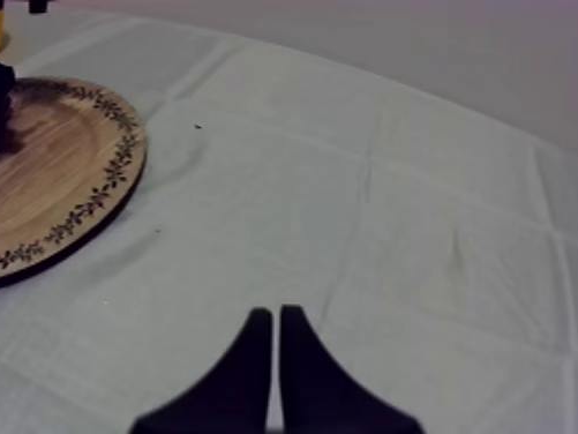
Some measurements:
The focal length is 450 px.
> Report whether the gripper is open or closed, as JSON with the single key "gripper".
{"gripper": "closed"}
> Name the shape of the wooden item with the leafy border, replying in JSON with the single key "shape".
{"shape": "round"}
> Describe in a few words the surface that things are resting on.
a creased white tablecloth
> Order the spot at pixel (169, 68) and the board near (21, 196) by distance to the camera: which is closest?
The board near (21, 196).
